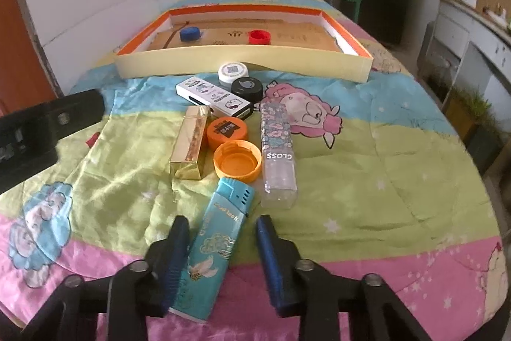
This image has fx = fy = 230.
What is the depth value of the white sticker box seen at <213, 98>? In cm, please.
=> Approximately 19.2 centimeters.
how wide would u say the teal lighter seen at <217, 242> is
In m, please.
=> My estimate is 0.021 meters.
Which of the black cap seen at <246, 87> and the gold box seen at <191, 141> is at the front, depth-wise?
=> Pretty sure it's the gold box.
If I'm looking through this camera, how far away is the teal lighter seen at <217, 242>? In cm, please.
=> About 11.3 centimeters from the camera.
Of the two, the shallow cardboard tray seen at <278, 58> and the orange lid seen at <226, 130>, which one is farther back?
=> The shallow cardboard tray, I'd say.
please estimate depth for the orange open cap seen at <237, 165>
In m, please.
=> Its depth is about 0.148 meters.
